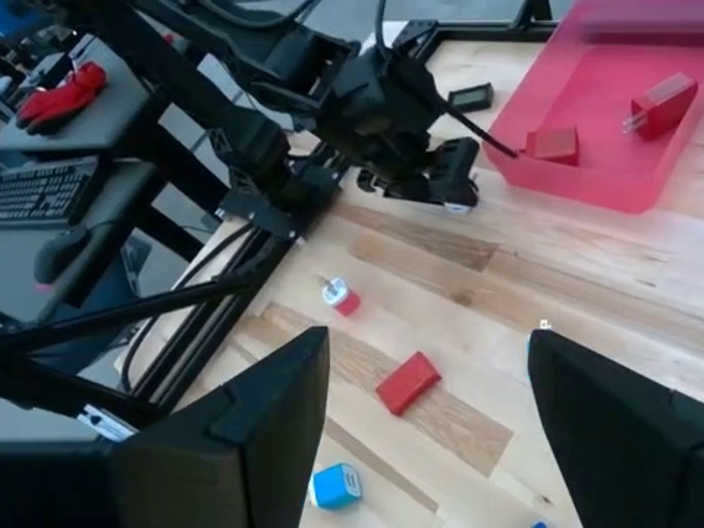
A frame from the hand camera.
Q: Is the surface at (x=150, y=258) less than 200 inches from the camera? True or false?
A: True
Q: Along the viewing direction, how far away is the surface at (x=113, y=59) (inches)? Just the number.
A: 44.2
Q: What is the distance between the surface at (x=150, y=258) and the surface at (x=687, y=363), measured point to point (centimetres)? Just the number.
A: 200.3
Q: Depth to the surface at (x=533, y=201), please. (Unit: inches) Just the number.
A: 21.0
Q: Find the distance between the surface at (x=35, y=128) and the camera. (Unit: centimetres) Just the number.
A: 105.8
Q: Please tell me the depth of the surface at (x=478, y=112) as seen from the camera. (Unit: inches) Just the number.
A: 25.8
